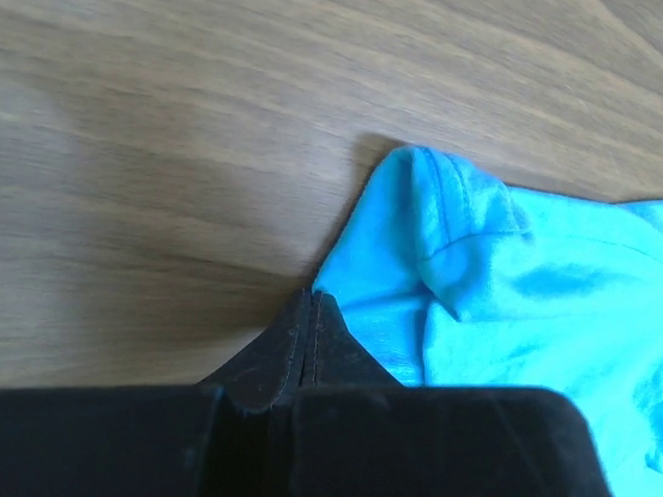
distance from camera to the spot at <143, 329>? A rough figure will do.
14 centimeters

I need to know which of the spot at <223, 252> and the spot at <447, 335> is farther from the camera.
the spot at <447, 335>

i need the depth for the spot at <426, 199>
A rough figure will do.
15 centimeters

